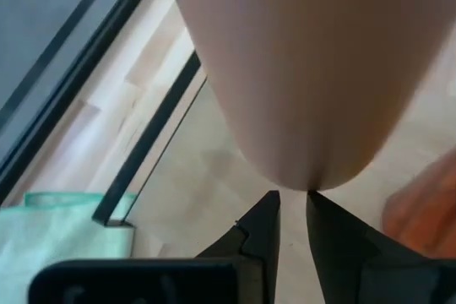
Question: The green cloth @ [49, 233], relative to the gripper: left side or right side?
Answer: Left.

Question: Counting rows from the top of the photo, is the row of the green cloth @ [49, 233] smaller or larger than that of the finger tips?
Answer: Larger.

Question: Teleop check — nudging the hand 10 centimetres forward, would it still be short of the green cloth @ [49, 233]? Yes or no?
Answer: Yes.

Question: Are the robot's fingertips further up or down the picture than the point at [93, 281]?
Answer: Up.

